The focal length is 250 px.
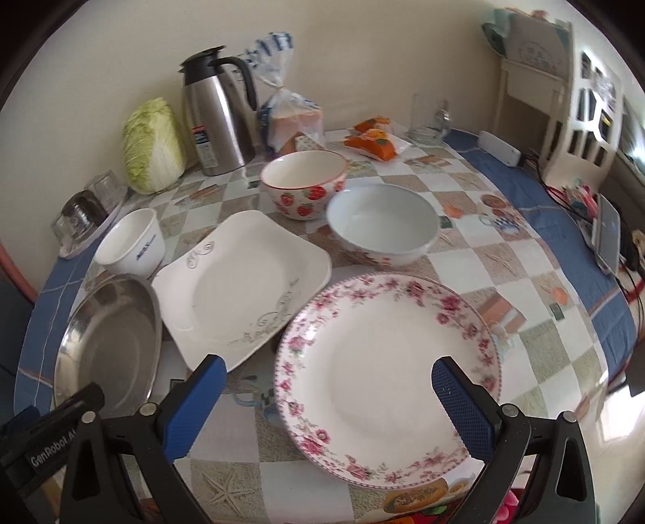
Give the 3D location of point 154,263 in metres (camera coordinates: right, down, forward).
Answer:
(-0.242, -0.030, 0.285)

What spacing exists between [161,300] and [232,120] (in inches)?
14.73

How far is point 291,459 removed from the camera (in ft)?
0.508

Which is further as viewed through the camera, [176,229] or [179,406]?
[176,229]

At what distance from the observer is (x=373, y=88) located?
46.3 centimetres

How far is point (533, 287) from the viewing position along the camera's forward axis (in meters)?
0.221

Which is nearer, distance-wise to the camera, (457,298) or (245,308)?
(457,298)

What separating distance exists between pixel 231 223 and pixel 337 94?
44.7cm

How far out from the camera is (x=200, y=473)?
0.144 meters

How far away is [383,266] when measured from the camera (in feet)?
0.733

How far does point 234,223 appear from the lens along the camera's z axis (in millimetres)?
293

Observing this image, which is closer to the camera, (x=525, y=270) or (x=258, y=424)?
(x=258, y=424)

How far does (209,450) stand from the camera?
0.520 feet

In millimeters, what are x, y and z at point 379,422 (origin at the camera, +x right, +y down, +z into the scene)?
(40, 104, 164)

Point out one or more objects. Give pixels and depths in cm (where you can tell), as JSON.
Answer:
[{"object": "small white bowl", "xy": [133, 242]}, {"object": "flowered plate", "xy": [387, 355], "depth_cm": 19.7}, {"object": "strawberry bowl", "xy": [304, 184]}, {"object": "square white plate", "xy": [238, 282], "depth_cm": 26.3}, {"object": "pale bowl", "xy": [381, 228], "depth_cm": 27.5}]

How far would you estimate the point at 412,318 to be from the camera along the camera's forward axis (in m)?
0.214

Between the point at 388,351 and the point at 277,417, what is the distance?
0.108 metres

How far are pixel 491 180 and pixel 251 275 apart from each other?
17.68 inches
